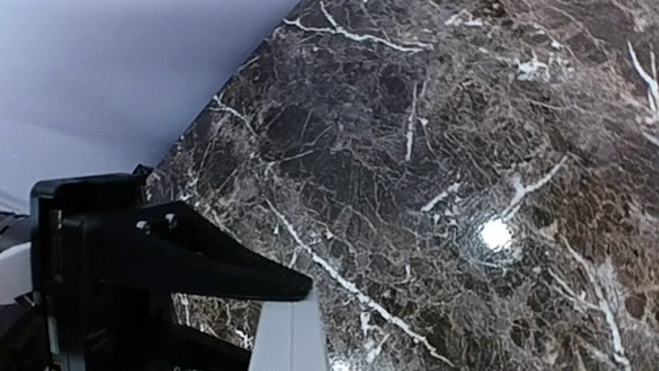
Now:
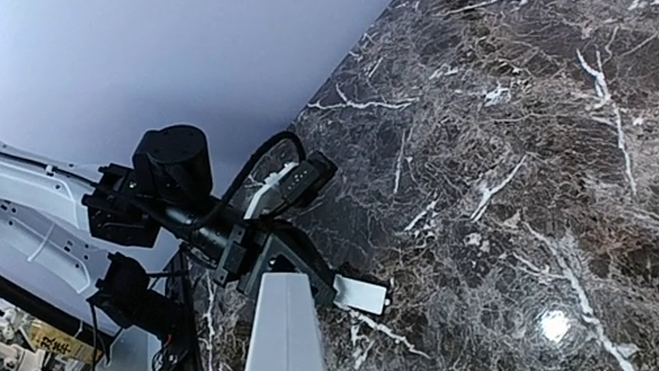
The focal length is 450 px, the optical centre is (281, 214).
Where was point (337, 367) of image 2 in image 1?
[346, 357]
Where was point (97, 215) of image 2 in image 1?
moved
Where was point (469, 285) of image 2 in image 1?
[498, 294]
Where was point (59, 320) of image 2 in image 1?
hidden
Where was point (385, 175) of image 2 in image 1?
[394, 134]
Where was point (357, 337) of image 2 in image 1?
[368, 326]
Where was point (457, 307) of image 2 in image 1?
[485, 316]
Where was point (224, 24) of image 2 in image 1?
out of view
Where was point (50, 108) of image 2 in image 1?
out of view
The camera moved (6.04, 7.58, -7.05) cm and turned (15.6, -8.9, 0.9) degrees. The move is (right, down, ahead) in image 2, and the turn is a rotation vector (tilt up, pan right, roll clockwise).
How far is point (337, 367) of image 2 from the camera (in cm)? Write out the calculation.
In image 1: (346, 357)
Lens distortion: too large to triangulate
Depth by eye ≈ 37.4 cm
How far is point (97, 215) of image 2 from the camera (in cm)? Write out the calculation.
In image 1: it moved, so can't triangulate
Depth by eye ≈ 44.7 cm
